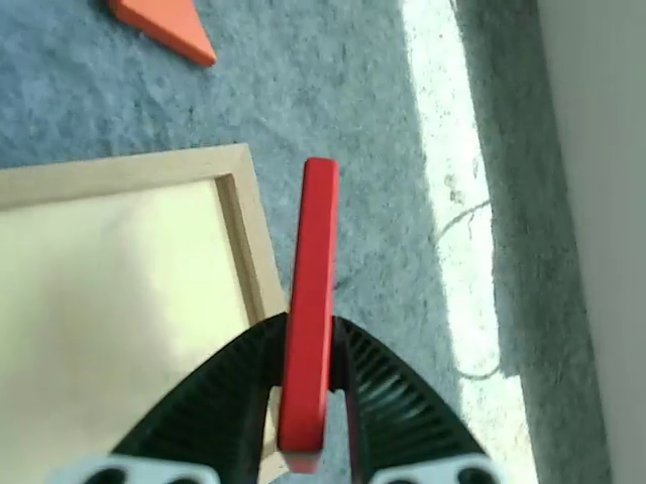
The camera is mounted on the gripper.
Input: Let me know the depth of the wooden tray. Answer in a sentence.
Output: The camera depth at the wooden tray is 0.144 m.
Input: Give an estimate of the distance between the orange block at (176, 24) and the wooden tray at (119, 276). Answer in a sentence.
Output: The orange block at (176, 24) and the wooden tray at (119, 276) are 0.086 m apart.
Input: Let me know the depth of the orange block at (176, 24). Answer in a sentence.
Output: The image puts the orange block at (176, 24) at a depth of 0.154 m.
